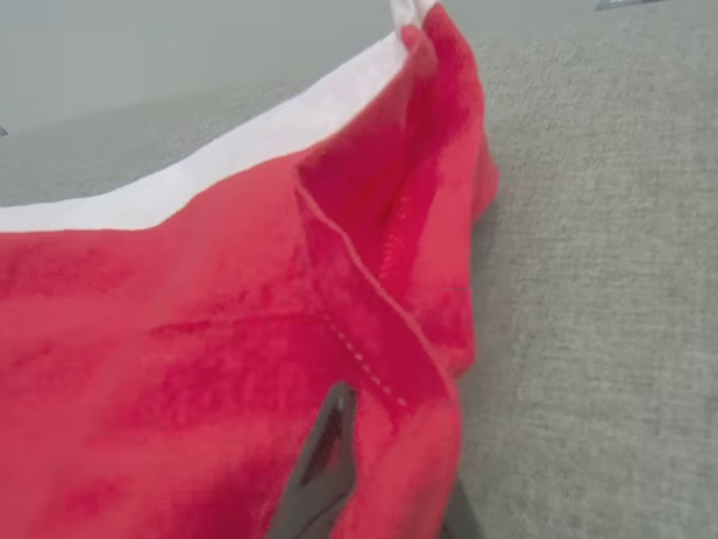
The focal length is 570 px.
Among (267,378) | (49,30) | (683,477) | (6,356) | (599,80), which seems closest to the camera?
(683,477)

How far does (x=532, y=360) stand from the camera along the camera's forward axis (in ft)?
0.355

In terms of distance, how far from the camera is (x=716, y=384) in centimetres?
9.2

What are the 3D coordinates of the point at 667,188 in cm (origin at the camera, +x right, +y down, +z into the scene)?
(6.8, -1.8, 13.1)

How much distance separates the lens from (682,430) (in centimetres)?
8.8

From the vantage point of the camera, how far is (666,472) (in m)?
0.084

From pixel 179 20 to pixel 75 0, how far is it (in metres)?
0.151

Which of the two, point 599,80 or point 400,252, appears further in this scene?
point 599,80

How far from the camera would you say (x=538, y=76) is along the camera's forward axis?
19.4 cm

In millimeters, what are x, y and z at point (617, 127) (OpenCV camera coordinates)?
(67, -37, 156)

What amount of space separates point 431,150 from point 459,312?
42 millimetres

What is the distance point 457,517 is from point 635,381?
4.6 cm

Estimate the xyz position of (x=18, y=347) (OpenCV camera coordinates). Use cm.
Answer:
(-8.3, 1.9, 13.8)

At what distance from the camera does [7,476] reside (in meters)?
0.113

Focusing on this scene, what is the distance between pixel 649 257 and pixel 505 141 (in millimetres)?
65

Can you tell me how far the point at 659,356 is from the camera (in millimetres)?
99

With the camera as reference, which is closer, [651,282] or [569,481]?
[569,481]

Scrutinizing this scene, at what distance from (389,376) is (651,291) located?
55mm

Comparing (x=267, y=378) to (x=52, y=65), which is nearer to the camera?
(x=267, y=378)

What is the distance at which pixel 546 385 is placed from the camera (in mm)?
103

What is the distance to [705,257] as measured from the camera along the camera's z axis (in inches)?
4.41

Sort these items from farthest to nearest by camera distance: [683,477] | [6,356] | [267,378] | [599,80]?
[599,80] > [6,356] > [267,378] > [683,477]

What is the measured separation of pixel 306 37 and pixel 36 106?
20.68 inches
